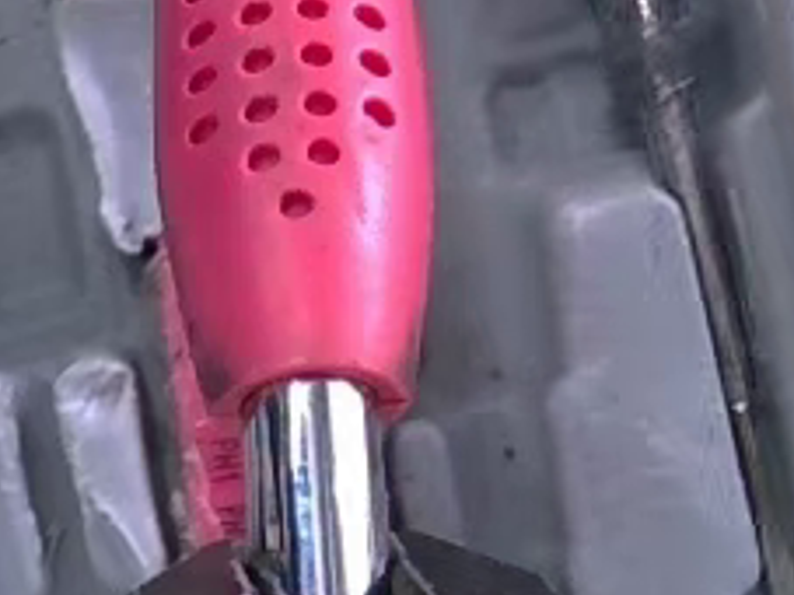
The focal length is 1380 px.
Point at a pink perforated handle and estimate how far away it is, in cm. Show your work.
Pixel: (292, 92)
Edge pixels: (160, 21), (415, 17)
Size in pixels = √((415 − 160)² + (21 − 17)²) = 255 px
Real size ≈ 2.1 cm
Depth = focal length × real size / size in pixels = 1380 × 2.1 / 255 = 11.4 cm
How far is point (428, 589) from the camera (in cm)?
8.3
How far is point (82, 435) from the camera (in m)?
0.161
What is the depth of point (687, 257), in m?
0.156
